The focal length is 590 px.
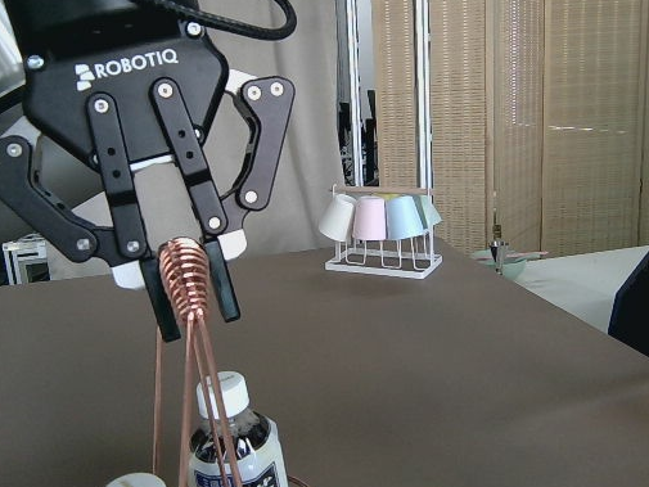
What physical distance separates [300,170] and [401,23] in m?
0.588

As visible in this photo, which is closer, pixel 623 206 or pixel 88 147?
pixel 88 147

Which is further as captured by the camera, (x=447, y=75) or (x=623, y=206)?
(x=623, y=206)

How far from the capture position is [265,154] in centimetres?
25.0

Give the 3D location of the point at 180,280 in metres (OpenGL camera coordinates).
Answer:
(-0.057, -0.015, -0.237)

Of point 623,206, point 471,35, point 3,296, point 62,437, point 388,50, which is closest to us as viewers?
point 62,437

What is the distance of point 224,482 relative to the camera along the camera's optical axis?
320 millimetres

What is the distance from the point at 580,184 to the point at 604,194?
11.0cm

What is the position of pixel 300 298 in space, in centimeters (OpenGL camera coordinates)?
(-4.7, -10.6, -114.6)

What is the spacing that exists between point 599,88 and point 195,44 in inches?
90.32

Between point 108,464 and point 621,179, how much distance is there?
7.196 feet

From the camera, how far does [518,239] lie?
2.166m

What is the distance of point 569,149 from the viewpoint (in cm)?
224.7

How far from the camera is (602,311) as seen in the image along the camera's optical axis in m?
1.249

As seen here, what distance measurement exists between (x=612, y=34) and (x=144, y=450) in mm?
2191

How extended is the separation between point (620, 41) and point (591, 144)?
0.387m

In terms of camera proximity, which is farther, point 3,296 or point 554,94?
point 554,94

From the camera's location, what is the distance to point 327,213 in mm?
1278

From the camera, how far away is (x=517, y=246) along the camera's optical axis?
2.162 meters

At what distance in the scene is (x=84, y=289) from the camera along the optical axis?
50.68 inches

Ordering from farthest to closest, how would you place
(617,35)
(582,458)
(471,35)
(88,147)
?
(617,35)
(471,35)
(582,458)
(88,147)

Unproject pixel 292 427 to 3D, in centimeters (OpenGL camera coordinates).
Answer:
(-3.8, -21.8, -71.6)

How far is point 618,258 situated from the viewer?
1.587 meters
